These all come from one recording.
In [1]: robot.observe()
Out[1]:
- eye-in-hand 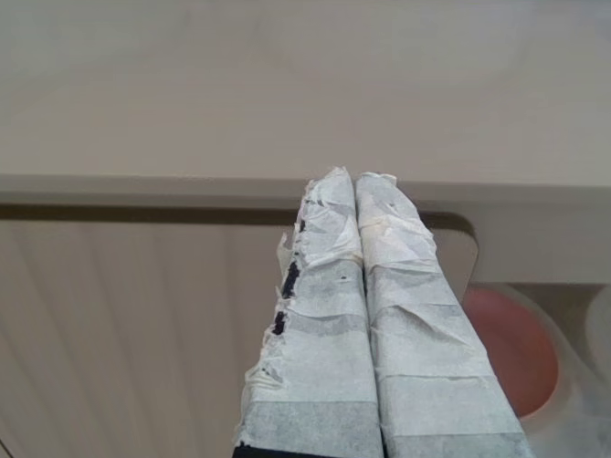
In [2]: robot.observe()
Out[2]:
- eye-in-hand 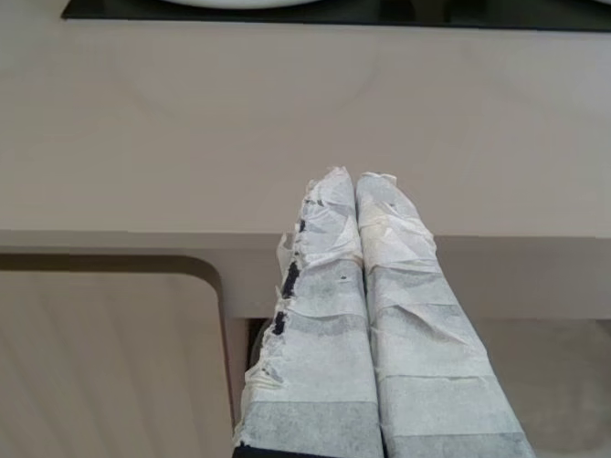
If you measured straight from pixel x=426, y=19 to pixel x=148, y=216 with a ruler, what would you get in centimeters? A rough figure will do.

36 cm

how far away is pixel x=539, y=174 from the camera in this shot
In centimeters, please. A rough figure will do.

42 cm

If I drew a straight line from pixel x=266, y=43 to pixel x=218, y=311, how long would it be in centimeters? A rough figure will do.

26 cm

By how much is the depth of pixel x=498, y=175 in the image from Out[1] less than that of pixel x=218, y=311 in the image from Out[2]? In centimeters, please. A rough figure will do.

6 cm

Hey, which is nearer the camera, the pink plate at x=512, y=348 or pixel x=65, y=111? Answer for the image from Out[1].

pixel x=65, y=111

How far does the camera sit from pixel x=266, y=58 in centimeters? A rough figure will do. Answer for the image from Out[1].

46 cm

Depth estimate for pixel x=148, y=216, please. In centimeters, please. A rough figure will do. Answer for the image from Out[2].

38 cm

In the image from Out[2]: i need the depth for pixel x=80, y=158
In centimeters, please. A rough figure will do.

42 cm

